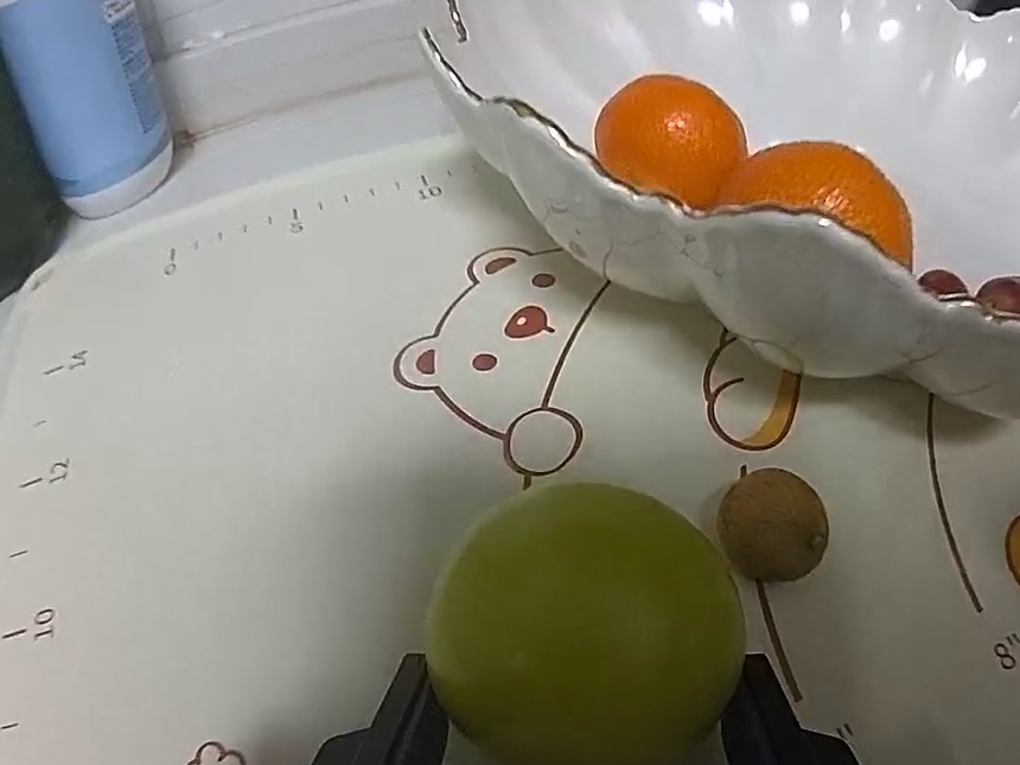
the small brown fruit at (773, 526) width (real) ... 2.3 cm
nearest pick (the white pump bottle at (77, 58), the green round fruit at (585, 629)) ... the green round fruit
